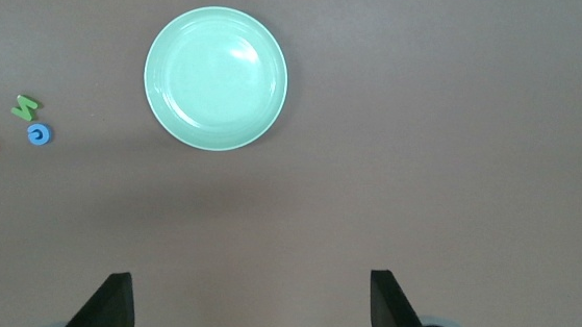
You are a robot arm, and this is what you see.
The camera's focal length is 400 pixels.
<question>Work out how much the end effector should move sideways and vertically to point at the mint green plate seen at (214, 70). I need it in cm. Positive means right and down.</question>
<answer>[-7.6, -9.9]</answer>
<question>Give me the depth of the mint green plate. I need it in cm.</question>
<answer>57.8</answer>
